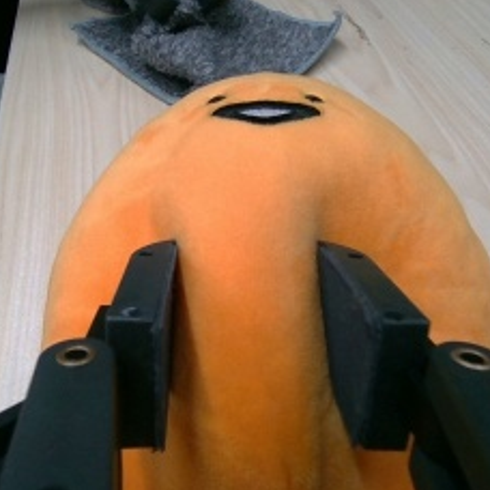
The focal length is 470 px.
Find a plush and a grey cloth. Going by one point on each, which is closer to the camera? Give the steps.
Plush: pixel (271, 166), depth ≈ 10.3 cm
Grey cloth: pixel (241, 39), depth ≈ 33.8 cm
Depths: 10.3 < 33.8
Answer: plush
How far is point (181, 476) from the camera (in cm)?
8.8
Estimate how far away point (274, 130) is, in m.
0.117
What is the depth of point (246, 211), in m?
0.097
